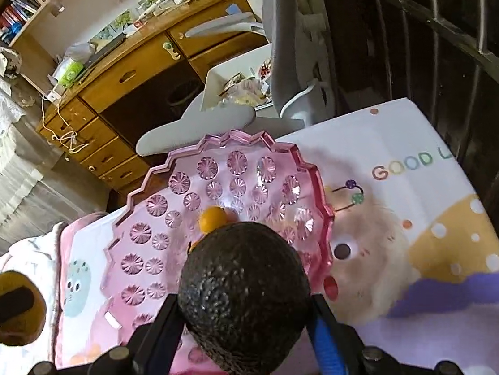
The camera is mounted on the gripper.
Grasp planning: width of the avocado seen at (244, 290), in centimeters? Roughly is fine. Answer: Roughly 6 cm.
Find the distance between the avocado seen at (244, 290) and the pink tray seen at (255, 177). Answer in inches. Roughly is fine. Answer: Roughly 9 in.
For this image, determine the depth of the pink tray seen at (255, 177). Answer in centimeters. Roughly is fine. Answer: Roughly 31 cm.
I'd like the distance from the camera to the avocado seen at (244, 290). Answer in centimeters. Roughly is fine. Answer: Roughly 10 cm.
